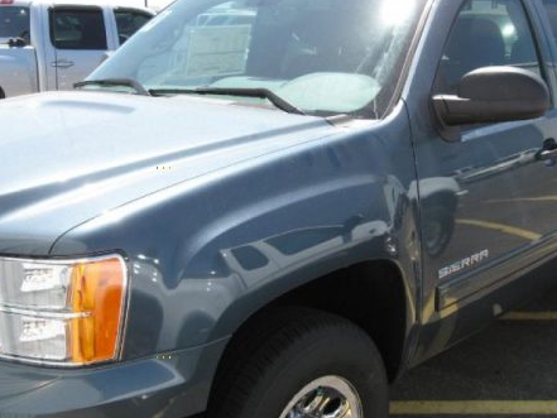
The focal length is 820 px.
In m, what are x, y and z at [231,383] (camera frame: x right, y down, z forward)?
(-0.13, 0.49, 2.30)

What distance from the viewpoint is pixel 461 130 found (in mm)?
3051

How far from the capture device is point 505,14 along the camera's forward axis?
364cm

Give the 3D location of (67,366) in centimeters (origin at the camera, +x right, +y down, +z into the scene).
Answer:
(-51, 38, 202)

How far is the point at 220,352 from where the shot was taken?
2195mm

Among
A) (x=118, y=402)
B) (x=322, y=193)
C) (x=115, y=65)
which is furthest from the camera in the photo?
(x=115, y=65)

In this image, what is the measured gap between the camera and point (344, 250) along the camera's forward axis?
251cm

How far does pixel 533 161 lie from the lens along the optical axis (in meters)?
3.43

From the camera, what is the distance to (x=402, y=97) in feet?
9.48

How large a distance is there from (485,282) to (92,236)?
70.8 inches

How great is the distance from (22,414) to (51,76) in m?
7.99

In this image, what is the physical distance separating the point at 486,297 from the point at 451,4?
118 cm

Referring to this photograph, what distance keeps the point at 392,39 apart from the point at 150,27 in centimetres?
135

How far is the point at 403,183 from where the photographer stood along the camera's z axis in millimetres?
2761

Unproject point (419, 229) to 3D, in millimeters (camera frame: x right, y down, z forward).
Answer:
(488, 70, 2824)

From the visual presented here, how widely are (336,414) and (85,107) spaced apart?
4.74 feet

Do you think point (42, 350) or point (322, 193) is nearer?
point (42, 350)

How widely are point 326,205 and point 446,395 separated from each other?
1.82 metres

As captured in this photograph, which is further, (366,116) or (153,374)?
(366,116)

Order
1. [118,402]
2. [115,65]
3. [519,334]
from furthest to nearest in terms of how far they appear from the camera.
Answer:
[519,334]
[115,65]
[118,402]

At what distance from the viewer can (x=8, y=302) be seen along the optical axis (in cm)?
204

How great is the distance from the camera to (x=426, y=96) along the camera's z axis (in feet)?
9.68

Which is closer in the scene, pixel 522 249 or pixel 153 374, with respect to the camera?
pixel 153 374
